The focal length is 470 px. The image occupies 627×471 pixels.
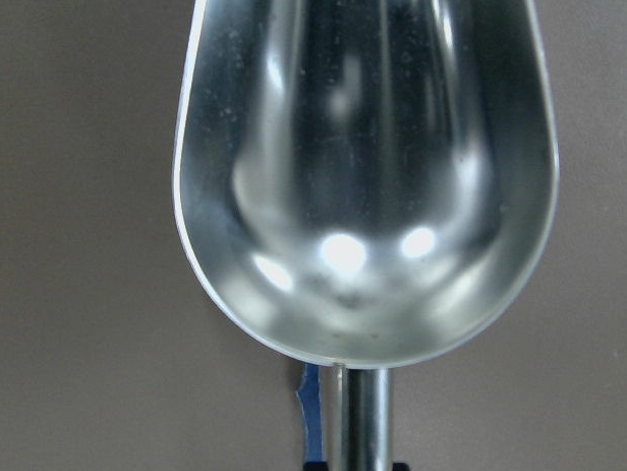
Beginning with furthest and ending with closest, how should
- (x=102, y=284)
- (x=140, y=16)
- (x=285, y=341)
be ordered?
(x=102, y=284) → (x=140, y=16) → (x=285, y=341)

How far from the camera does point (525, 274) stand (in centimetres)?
14.7

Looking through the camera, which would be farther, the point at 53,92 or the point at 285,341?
the point at 53,92

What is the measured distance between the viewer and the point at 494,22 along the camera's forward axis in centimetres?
14.2

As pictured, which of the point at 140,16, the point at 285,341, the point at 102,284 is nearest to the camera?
the point at 285,341

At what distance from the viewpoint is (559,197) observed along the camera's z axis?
0.171m

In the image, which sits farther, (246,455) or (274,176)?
(246,455)

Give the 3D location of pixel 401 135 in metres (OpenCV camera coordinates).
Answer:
(0.026, -0.030, 0.139)

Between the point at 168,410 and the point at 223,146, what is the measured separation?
118mm

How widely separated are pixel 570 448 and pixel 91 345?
202mm

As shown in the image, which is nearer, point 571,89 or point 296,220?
point 296,220

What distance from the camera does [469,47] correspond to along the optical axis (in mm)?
141

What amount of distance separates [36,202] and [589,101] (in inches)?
7.93

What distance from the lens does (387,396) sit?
0.116 meters

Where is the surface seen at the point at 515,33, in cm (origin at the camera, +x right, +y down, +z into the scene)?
(6.3, -6.3, 14.6)

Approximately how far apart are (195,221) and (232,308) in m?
0.027

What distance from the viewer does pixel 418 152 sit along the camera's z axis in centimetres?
13.9

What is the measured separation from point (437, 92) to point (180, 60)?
87 millimetres

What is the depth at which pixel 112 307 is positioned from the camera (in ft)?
0.604

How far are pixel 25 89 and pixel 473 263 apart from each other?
0.161 meters

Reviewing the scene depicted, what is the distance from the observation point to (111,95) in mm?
164

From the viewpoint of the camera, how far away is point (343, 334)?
0.125 m

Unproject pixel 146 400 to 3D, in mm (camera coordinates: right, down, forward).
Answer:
(-69, 68, 194)
